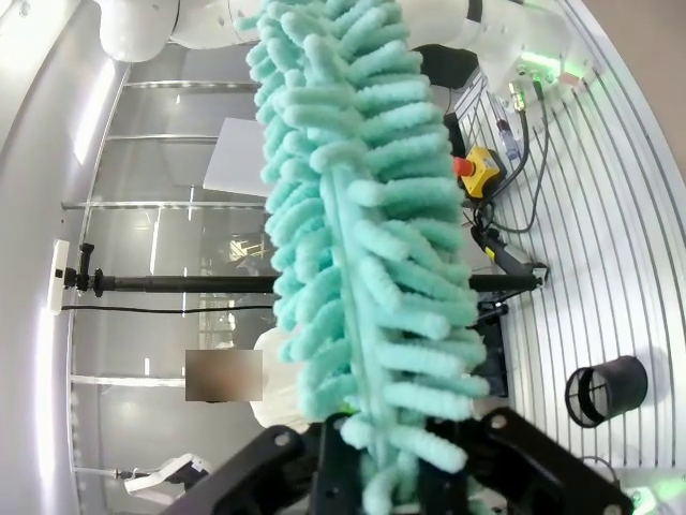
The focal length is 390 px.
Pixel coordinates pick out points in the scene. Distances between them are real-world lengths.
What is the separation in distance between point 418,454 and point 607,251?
0.438 metres

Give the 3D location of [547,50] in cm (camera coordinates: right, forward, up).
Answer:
(26.0, 38.0, 26.9)

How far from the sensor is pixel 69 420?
1.967 metres

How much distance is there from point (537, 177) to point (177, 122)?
298.2 centimetres

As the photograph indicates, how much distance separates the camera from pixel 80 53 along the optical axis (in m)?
2.132

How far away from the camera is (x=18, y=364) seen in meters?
1.703

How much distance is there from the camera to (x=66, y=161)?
88.71 inches

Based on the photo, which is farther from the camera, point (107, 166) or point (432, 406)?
point (107, 166)

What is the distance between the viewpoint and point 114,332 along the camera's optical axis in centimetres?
220.3

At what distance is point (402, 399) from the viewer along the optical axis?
92 mm

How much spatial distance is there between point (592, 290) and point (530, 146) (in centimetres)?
23.5

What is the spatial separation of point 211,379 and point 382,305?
1.135 meters

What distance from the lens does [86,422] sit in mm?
1980

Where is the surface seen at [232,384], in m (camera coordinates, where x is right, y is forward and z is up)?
(-0.314, 1.112, -0.346)

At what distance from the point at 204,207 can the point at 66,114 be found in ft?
4.192

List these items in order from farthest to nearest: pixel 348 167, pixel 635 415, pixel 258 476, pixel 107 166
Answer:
pixel 107 166 > pixel 635 415 > pixel 348 167 > pixel 258 476

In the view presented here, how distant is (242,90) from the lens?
3.058 metres

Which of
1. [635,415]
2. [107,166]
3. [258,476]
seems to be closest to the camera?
[258,476]

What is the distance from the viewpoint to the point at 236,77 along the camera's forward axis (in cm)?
305.5

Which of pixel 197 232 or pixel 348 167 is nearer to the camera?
pixel 348 167

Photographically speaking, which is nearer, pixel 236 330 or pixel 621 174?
pixel 621 174

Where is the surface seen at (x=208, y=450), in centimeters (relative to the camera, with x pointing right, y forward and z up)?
(-79.3, 215.6, -111.6)

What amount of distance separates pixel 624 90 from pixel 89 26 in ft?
10.837
